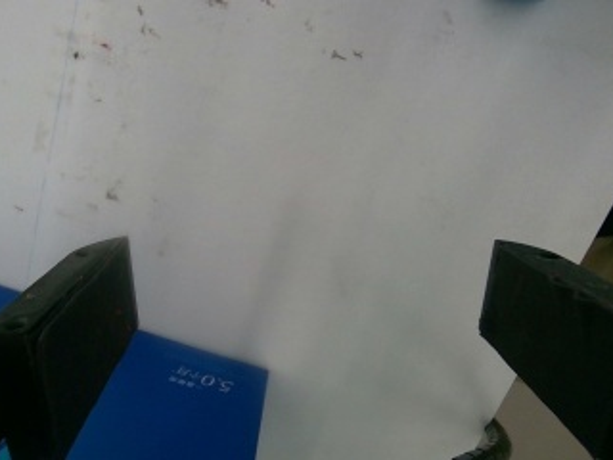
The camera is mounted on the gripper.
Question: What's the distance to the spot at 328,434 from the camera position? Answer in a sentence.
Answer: In camera coordinates, the spot at 328,434 has a depth of 264 millimeters.

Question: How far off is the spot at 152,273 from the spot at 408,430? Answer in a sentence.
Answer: The distance from the spot at 408,430 to the spot at 152,273 is 185 millimeters.

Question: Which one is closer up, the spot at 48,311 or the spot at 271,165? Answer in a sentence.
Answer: In the depth comparison of the spot at 48,311 and the spot at 271,165, the closer one is the spot at 48,311.

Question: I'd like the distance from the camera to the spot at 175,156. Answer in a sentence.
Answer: The spot at 175,156 has a depth from the camera of 221 millimeters.

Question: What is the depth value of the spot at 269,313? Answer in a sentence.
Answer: From where the picture was taken, the spot at 269,313 is about 244 millimeters away.

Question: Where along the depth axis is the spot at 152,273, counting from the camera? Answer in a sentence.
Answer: Looking through the camera, the spot at 152,273 is about 237 millimeters away.

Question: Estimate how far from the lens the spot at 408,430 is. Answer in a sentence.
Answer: The camera's distance to the spot at 408,430 comes out to 265 millimeters.

